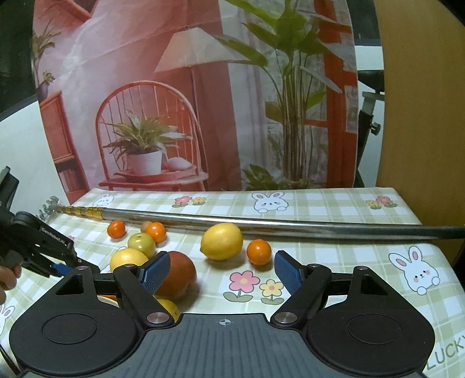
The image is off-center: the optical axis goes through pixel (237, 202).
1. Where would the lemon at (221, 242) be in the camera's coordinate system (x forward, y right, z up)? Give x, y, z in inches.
12.0, -0.1, -2.1
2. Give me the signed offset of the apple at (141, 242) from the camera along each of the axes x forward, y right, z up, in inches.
12.9, -5.2, -2.4
